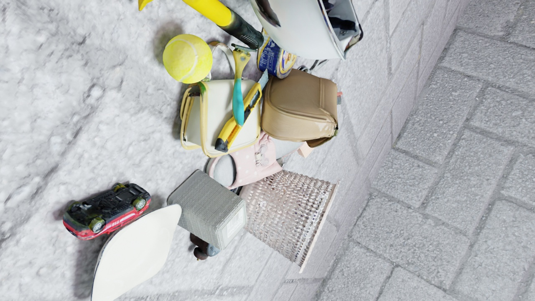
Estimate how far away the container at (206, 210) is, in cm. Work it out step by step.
Edges: (176, 188), (239, 231)
Real size across the view ≈ 13.9 cm
Size in pixels = √((239 - 176)² + (231 - 188)²) = 76 px
Focal length ≈ 380 px
Distance = focal length · real size / size in pixels = 380 · 13.9 / 76 = 69.5 cm
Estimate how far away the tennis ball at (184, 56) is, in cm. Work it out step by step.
Edges: (162, 57), (212, 57)
Real size across the view ≈ 6.7 cm
Size in pixels = 212 - 162 = 50 px
Distance = focal length · real size / size in pixels = 380 · 6.7 / 50 = 50.9 cm
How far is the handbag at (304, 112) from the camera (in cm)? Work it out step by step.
Edges: (296, 69), (296, 141)
Real size across the view ≈ 14.3 cm
Size in pixels = 141 - 69 = 72 px
Distance = focal length · real size / size in pixels = 380 · 14.3 / 72 = 75.5 cm
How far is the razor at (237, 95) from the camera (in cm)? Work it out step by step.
Edges: (249, 48), (238, 125)
Real size across the view ≈ 12.4 cm
Size in pixels = √((249 - 238)² + (125 - 48)²) = 78 px
Distance = focal length · real size / size in pixels = 380 · 12.4 / 78 = 60.4 cm
